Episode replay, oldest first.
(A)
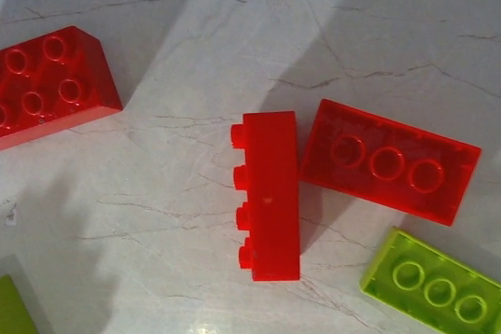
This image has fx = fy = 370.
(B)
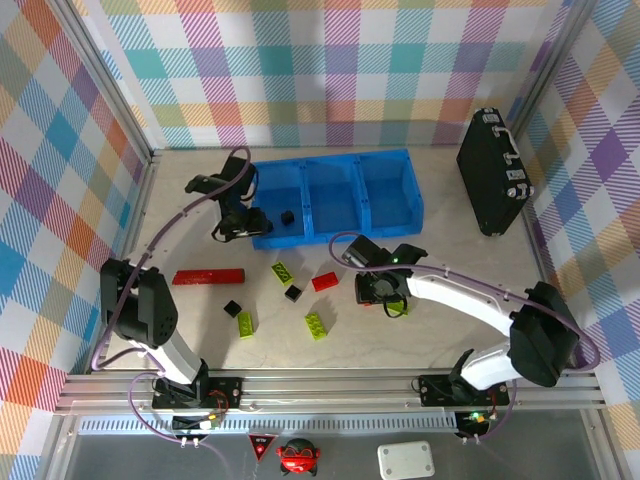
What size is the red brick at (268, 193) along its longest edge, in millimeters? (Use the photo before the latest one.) 63
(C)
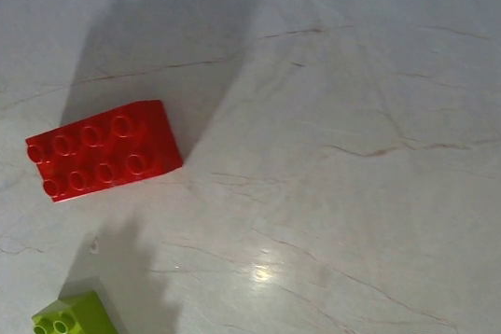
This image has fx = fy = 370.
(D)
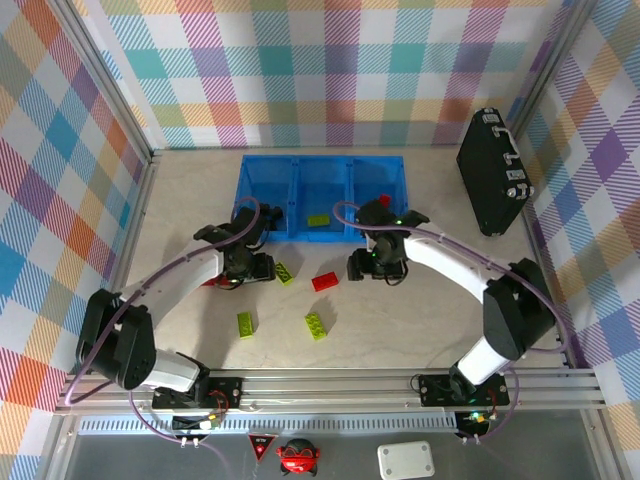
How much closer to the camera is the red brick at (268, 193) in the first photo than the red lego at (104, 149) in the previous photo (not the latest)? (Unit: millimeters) 22
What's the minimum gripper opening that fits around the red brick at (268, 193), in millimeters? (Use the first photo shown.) 19
